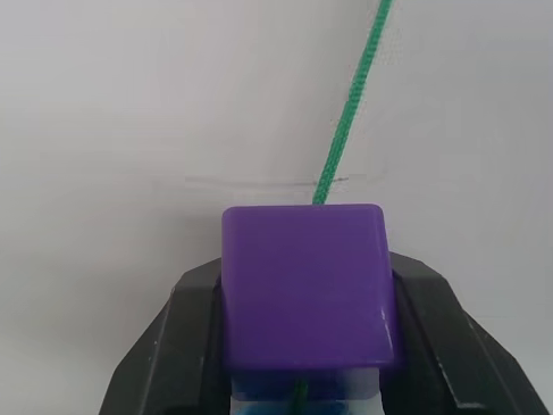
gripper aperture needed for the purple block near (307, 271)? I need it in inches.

1.1

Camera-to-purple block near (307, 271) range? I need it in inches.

2.9

